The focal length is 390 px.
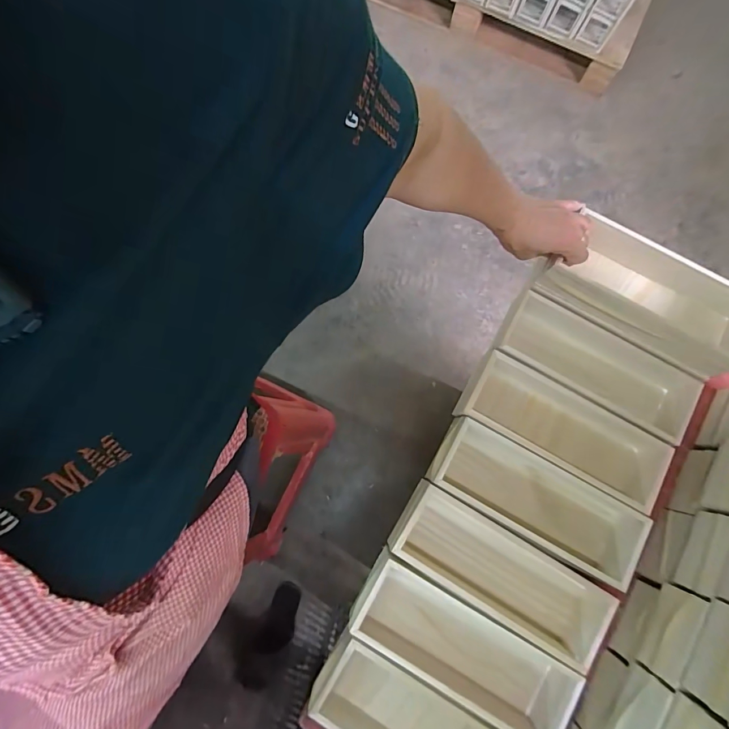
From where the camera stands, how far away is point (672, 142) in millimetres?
1240

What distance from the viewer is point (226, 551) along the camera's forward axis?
0.360 metres

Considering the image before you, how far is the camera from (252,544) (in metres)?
0.789

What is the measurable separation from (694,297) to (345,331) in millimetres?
750

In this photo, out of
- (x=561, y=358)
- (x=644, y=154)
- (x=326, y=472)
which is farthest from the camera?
(x=644, y=154)

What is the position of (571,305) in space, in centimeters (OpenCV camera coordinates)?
(30.1, -8.6, 56.6)

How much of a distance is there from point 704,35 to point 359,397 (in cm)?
165.6

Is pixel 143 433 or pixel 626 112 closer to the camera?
pixel 143 433

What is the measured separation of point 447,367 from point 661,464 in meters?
0.564

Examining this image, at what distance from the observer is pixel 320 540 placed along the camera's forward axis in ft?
3.270

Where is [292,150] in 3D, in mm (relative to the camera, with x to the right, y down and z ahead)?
(-26, -78, 141)

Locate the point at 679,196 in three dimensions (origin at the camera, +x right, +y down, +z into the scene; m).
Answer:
(0.978, -0.523, 1.210)

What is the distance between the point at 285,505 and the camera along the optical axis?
815 mm

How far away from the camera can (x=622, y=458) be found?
0.569 metres

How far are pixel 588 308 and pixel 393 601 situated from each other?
49.7cm

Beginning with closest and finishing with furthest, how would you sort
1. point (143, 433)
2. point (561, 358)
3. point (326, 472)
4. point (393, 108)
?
point (143, 433) < point (393, 108) < point (561, 358) < point (326, 472)

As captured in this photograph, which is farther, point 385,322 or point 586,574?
point 385,322

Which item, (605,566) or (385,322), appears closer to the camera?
(605,566)

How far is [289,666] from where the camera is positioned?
0.917 m

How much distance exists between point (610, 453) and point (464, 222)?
0.804m

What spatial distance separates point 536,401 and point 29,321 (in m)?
0.611

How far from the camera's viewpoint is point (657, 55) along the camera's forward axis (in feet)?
4.164

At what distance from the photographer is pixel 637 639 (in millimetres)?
512
